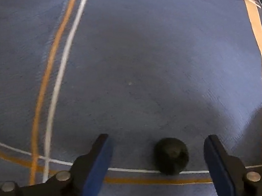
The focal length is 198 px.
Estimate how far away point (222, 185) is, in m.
0.081
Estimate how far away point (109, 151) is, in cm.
10.9
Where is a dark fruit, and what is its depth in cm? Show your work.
Position in the image: (171, 155)
Endpoints: (152, 156), (189, 156)
Apparent size = 189 − 152 = 37 px
Physical size ≈ 2.4 cm
Depth = focal length × physical size ÷ apparent size = 198 × 2.4 ÷ 37 = 12.8 cm
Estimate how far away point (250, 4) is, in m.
0.244
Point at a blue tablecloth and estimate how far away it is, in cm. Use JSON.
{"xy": [153, 53], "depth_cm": 15.7}
